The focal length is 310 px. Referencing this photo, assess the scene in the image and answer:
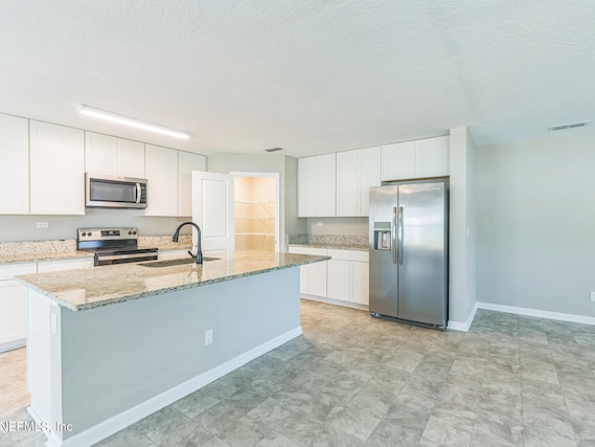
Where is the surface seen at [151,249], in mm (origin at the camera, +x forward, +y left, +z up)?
(4069, 1926, -344)

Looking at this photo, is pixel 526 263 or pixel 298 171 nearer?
pixel 526 263

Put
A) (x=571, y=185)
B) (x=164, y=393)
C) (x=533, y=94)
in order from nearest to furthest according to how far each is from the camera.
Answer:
(x=164, y=393), (x=533, y=94), (x=571, y=185)

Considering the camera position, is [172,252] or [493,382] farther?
[172,252]

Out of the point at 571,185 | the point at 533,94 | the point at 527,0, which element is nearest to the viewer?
the point at 527,0

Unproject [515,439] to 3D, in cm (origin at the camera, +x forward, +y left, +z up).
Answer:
(191, -131, -130)

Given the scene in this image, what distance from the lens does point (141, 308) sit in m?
2.10

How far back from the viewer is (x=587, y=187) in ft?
13.1

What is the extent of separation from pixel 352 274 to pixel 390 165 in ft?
5.49

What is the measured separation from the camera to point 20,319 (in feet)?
10.2

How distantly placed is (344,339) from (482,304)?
2546 mm

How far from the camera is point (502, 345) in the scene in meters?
3.31

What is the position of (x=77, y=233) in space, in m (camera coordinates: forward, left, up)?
(3.96, 2.82, -0.13)

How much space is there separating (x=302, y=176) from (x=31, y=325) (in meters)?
4.21

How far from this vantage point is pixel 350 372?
107 inches

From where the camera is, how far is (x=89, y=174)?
12.3 feet

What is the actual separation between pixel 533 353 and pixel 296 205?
3.71 metres

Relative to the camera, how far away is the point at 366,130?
3839 mm

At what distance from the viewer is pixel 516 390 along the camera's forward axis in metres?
2.45

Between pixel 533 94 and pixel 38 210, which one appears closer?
pixel 533 94

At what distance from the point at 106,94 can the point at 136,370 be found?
2.26 meters

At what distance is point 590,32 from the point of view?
1.87 meters

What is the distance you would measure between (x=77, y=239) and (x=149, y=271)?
245cm
